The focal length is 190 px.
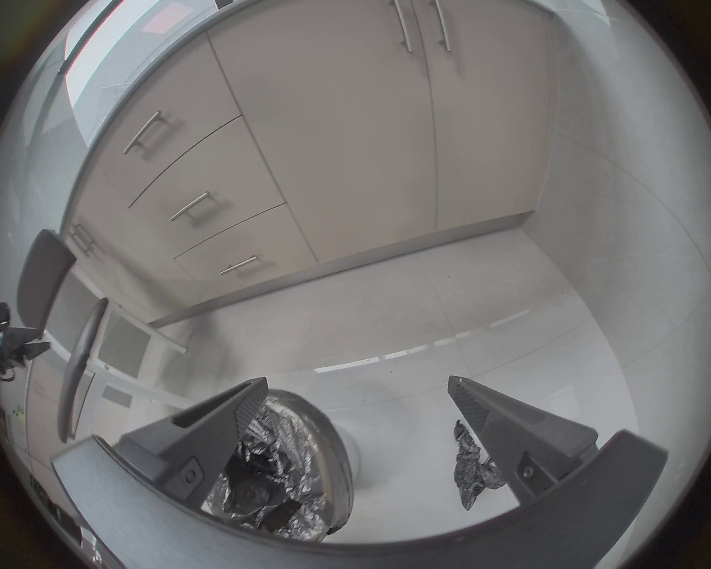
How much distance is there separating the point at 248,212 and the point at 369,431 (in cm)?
60.8

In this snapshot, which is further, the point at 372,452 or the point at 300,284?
the point at 300,284

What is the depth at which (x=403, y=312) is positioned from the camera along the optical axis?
21.63 inches

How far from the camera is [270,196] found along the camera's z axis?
0.415 m

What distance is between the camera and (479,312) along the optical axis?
48.3cm

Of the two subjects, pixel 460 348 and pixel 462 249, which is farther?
pixel 462 249

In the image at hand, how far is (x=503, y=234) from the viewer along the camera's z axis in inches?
24.73

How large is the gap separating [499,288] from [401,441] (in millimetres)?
504

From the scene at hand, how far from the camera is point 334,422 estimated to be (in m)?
0.405

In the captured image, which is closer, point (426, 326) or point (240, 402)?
point (240, 402)

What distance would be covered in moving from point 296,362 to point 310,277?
318mm

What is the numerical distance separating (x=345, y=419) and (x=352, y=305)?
33.3 cm

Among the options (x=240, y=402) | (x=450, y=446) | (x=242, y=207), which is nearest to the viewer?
(x=240, y=402)

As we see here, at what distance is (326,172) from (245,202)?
21.4 centimetres

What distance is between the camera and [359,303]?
0.607 meters

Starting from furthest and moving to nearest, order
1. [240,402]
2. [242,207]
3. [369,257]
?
[369,257] → [242,207] → [240,402]

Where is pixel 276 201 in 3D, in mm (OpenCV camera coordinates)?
(-192, -204, 428)

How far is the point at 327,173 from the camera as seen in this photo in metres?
0.397

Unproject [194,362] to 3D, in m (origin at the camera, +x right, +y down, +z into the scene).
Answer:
(-0.667, 0.323, 0.618)

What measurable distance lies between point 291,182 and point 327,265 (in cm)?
32.5

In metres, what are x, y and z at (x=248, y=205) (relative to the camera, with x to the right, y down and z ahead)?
(-0.267, -0.199, 0.420)

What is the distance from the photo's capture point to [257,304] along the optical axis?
72.7 cm

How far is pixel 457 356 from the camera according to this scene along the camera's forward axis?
0.430m
